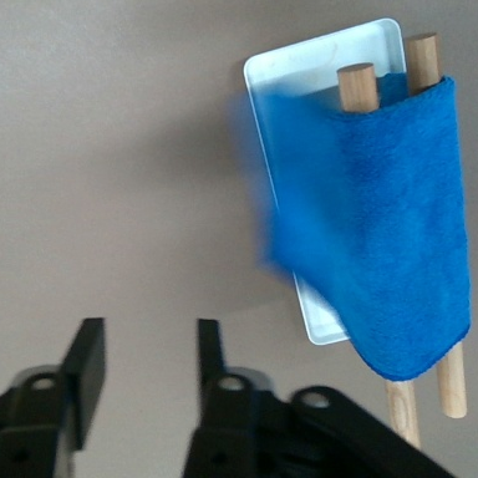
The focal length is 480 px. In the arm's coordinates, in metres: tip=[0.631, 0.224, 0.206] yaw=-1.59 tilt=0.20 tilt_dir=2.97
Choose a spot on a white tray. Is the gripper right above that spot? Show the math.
White tray: at (313, 67)
Going straight down, the gripper lands at: (173, 189)
Error right in the image ≈ 0.098 m
Error up in the image ≈ 0.089 m
Image right, in the arm's axes = (cos(yaw), sin(yaw)) = (cos(-1.59), sin(-1.59)) = (-0.019, -1.000)
Image up, in the arm's axes = (-sin(yaw), cos(yaw)) = (1.000, -0.019)
Move = error right * image right + error up * image up = 0.098 * (-0.019, -1.000) + 0.089 * (1.000, -0.019) = (0.087, -0.100) m
New position = tip + move = (0.631, 0.224) + (0.087, -0.100) = (0.718, 0.124) m
Length of the move = sqrt(0.087^2 + (-0.100)^2) = 0.133 m
Lined up (within 0.02 m)? 0.133 >= 0.02, so no
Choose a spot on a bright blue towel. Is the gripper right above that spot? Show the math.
Bright blue towel: at (387, 215)
Going straight down, the gripper lands at: (173, 189)
Error right in the image ≈ 0.108 m
Error up in the image ≈ 0.027 m (measured parallel to the ground, though from here the point appears below the landing spot)
Image right, in the arm's axes = (cos(yaw), sin(yaw)) = (cos(-1.59), sin(-1.59)) = (-0.019, -1.000)
Image up, in the arm's axes = (-sin(yaw), cos(yaw)) = (1.000, -0.019)
Move = error right * image right + error up * image up = 0.108 * (-0.019, -1.000) + 0.027 * (1.000, -0.019) = (0.025, -0.109) m
New position = tip + move = (0.631, 0.224) + (0.025, -0.109) = (0.656, 0.115) m
Length of the move = sqrt(0.025^2 + (-0.109)^2) = 0.112 m
Lined up (within 0.02 m)? 0.112 >= 0.02, so no
